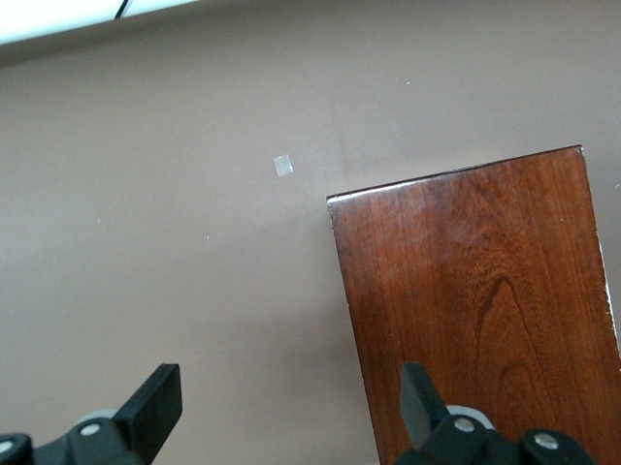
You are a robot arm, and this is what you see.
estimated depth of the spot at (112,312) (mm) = 614
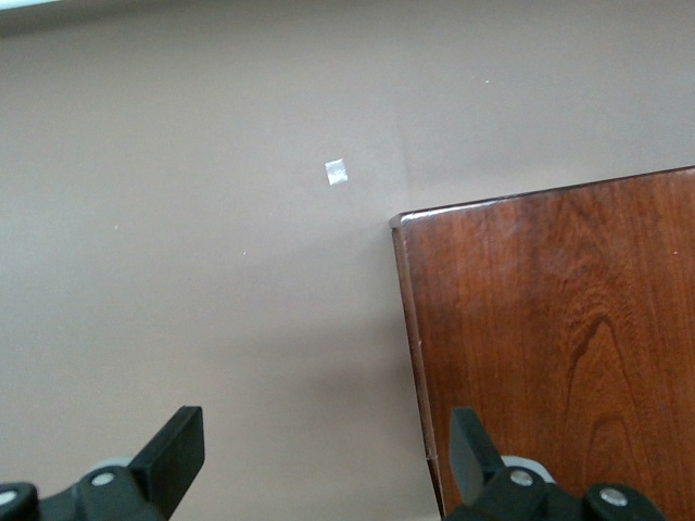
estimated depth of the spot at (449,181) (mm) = 558
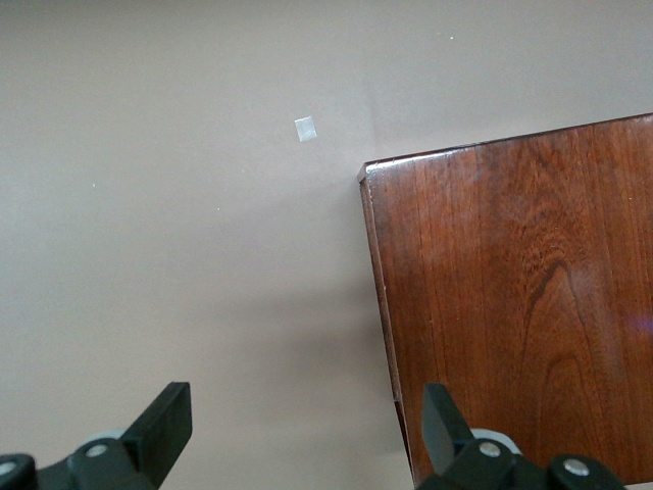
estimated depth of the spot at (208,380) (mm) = 595
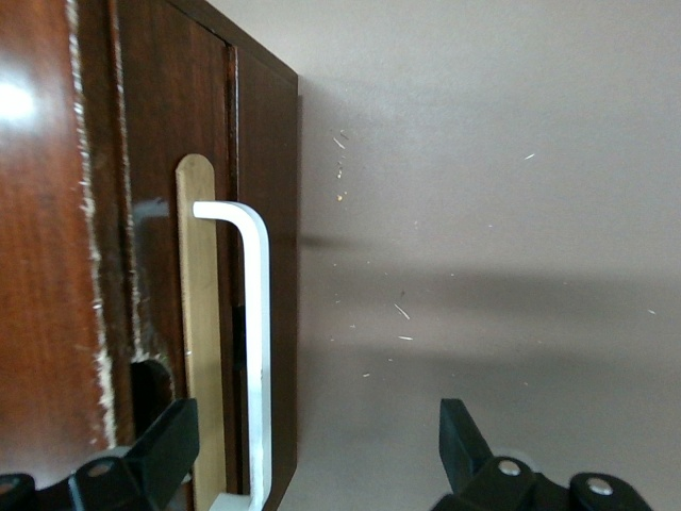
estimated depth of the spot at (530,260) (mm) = 309
